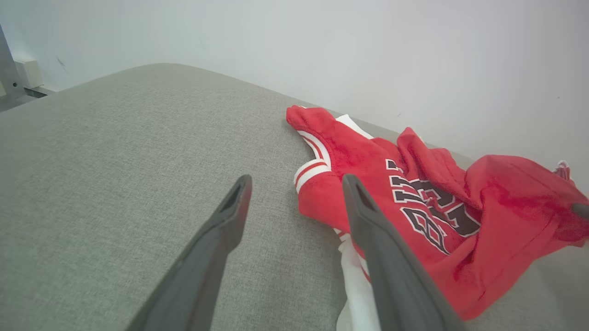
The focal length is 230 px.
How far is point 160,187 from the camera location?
197 millimetres

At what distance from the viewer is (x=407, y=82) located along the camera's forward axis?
0.590 meters

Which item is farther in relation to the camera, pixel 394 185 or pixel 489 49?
pixel 489 49

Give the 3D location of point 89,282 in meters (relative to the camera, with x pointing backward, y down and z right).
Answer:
(-0.138, 0.071, -0.136)

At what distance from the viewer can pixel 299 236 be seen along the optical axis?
20.1cm

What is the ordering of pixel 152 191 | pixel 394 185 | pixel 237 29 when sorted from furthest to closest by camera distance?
1. pixel 237 29
2. pixel 394 185
3. pixel 152 191

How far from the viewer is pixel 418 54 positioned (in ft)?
1.809

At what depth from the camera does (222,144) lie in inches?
10.17

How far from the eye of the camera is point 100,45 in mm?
596

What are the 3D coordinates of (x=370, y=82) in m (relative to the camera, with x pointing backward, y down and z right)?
(-0.600, -0.253, 0.205)

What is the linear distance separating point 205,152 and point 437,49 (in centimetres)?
61.8

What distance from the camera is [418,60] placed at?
22.02 inches

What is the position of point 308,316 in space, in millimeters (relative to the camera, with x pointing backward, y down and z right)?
(-161, 105, 10)

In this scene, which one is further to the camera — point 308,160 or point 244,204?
point 308,160

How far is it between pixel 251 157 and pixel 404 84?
0.536m

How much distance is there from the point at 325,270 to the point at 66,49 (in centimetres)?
94.1

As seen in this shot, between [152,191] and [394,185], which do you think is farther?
[394,185]

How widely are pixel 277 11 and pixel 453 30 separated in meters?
0.431

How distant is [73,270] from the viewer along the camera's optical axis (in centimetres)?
13.9

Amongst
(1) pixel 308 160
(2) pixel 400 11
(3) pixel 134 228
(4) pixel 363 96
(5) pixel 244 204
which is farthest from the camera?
(4) pixel 363 96

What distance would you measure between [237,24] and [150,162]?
0.503 m

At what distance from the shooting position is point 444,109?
0.618 meters

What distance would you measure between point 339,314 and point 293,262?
5.2 centimetres
